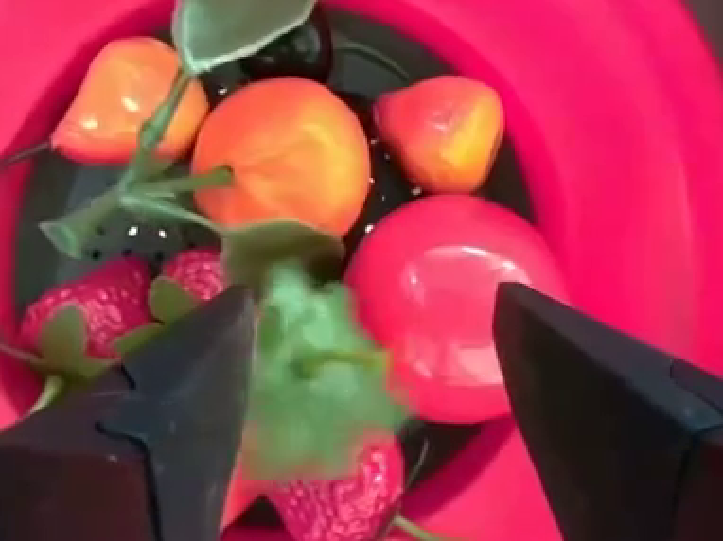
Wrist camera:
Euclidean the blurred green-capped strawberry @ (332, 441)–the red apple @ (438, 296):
3.8 centimetres
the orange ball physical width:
3.9 centimetres
